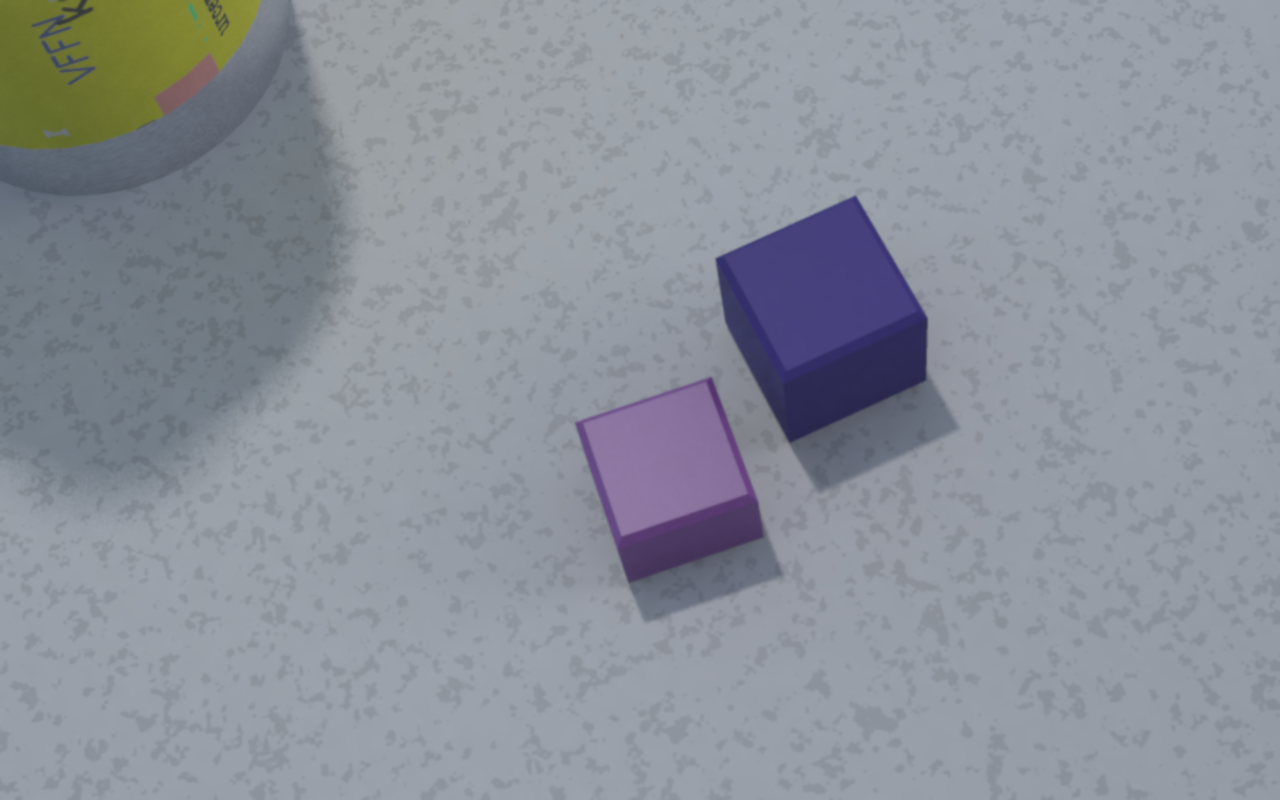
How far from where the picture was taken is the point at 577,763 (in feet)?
1.033

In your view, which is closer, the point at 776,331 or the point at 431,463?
the point at 776,331

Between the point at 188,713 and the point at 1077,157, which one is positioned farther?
the point at 1077,157

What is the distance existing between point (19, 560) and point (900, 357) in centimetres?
14.0

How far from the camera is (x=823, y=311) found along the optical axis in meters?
0.316

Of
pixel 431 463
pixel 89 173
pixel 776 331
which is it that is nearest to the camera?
pixel 776 331

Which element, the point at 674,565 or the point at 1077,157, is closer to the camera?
the point at 674,565

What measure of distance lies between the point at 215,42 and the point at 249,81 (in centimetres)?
1.5

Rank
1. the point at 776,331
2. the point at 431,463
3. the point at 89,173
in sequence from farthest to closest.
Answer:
the point at 89,173
the point at 431,463
the point at 776,331

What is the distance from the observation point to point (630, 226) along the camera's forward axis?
35.2cm

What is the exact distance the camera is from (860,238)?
0.320 metres

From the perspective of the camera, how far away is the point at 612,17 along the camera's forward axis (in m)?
0.370

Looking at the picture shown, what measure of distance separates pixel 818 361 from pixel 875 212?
0.045 m

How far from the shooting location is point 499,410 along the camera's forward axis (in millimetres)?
341

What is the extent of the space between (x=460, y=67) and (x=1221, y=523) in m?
0.146

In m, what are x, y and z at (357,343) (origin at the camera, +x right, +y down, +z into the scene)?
(-0.045, -0.009, 0.348)

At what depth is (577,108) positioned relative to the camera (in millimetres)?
363

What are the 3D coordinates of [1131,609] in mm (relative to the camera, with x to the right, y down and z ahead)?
(71, 30, 316)

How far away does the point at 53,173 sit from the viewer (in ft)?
1.180

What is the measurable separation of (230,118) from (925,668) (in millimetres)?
148

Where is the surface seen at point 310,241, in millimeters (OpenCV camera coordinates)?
(-54, -26, 357)

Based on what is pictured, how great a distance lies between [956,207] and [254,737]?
13.7 centimetres

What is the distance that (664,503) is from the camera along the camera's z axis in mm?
313
